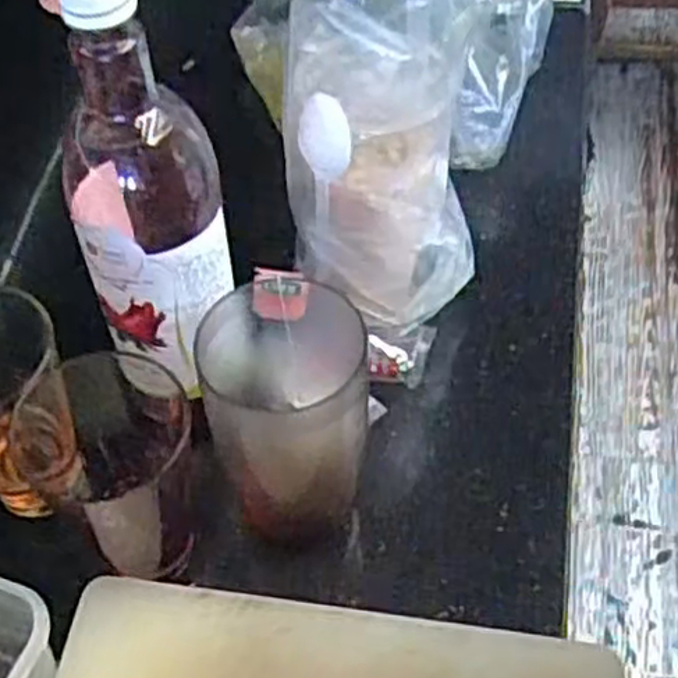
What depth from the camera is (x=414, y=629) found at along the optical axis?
49.5 centimetres

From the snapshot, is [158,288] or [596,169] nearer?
[158,288]

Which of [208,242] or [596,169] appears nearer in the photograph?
[208,242]

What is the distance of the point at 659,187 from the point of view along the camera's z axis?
6.592ft

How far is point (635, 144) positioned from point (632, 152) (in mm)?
29

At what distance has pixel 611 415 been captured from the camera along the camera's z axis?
1.62m

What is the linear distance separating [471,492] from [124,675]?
0.24m

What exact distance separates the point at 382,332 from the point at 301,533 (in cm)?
15.6

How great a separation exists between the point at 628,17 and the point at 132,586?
1.53 metres

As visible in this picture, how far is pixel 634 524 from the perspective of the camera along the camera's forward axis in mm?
1490

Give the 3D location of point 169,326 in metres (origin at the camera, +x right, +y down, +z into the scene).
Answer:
(-0.094, -0.006, 0.515)

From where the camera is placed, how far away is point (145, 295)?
1.637 ft

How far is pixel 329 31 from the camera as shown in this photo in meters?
0.55

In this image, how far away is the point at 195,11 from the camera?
117.0cm

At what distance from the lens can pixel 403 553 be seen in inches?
21.59

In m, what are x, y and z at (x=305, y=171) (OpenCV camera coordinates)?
(-0.020, -0.093, 0.549)

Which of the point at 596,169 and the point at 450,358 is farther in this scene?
the point at 596,169

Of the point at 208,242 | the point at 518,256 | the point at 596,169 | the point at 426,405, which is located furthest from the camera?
the point at 596,169

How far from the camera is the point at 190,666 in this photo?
488mm

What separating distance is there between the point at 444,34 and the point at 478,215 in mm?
209

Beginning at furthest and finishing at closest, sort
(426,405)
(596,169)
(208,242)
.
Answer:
(596,169)
(426,405)
(208,242)

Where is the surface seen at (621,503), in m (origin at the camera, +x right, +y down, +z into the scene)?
(0.454, 0.269, 1.513)

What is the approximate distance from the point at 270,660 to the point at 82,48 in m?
0.32
